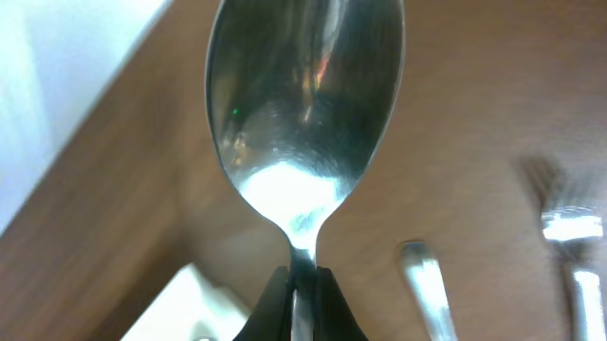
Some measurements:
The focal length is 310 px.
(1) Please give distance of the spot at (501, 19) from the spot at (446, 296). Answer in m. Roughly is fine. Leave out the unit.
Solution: 0.20
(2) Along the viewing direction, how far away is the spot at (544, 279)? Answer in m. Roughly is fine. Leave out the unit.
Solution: 0.22
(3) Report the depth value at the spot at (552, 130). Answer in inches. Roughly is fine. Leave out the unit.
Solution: 8
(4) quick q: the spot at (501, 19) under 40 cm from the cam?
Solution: Yes
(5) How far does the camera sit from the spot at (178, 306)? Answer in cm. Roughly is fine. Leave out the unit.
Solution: 27
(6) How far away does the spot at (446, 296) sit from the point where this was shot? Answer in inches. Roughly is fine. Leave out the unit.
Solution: 9
